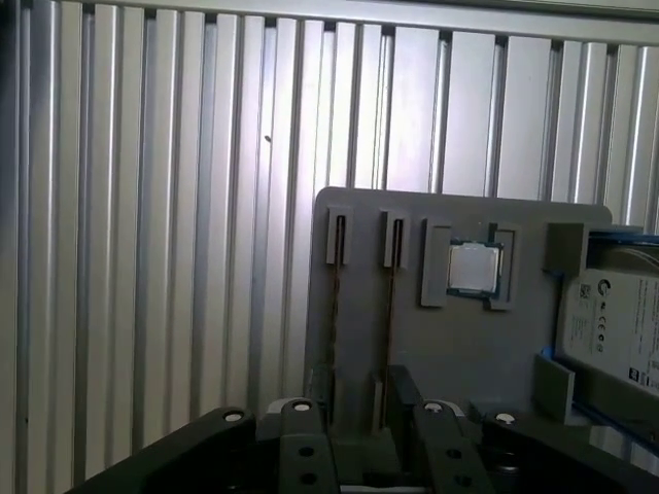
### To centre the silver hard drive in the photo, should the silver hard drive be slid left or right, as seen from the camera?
left

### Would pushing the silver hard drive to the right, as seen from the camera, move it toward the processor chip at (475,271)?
no

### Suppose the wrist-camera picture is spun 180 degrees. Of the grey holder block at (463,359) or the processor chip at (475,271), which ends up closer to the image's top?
the grey holder block

